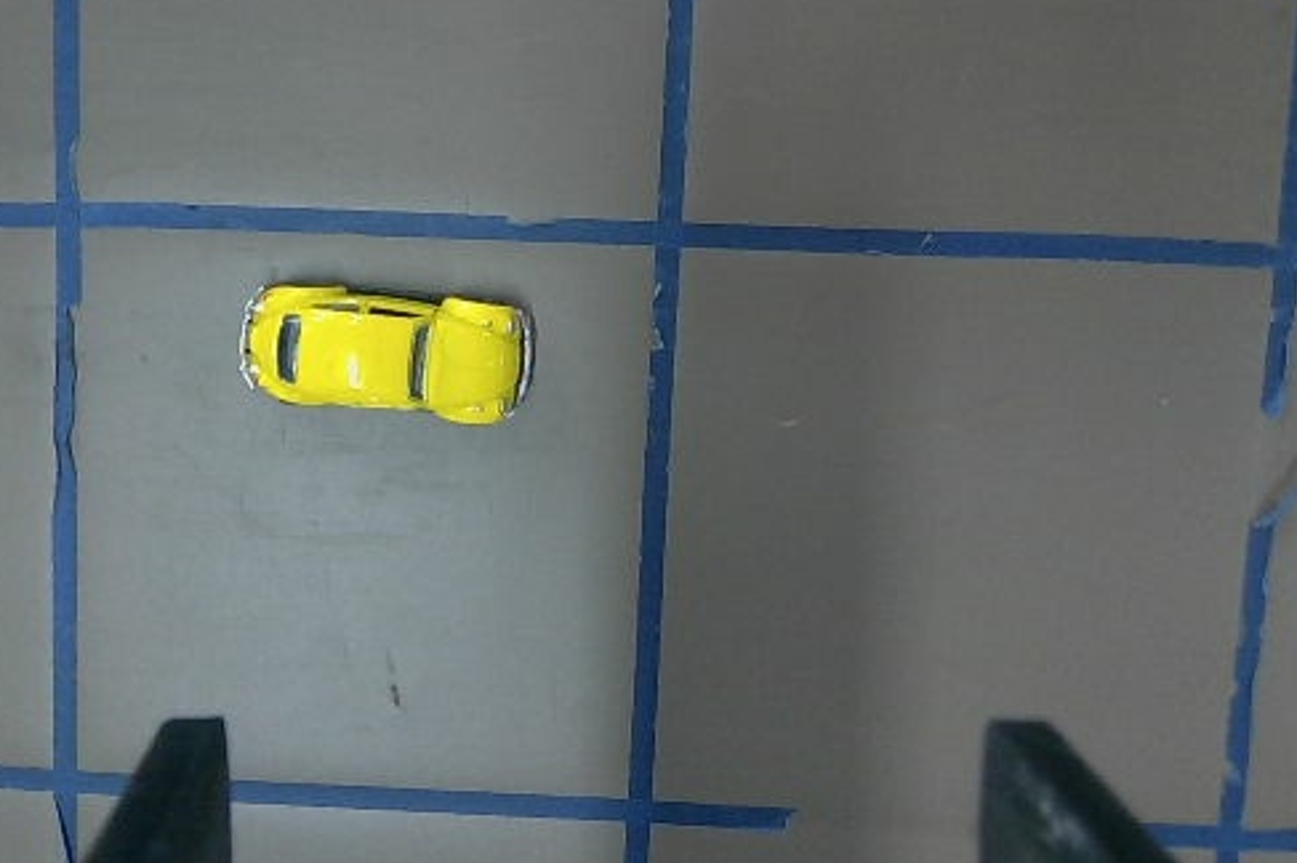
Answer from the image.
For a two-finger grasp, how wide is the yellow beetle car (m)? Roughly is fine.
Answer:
Just about 0.04 m.
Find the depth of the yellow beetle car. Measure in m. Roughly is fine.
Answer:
The depth is 0.46 m.
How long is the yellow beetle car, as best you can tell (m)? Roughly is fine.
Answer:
Roughly 0.11 m.
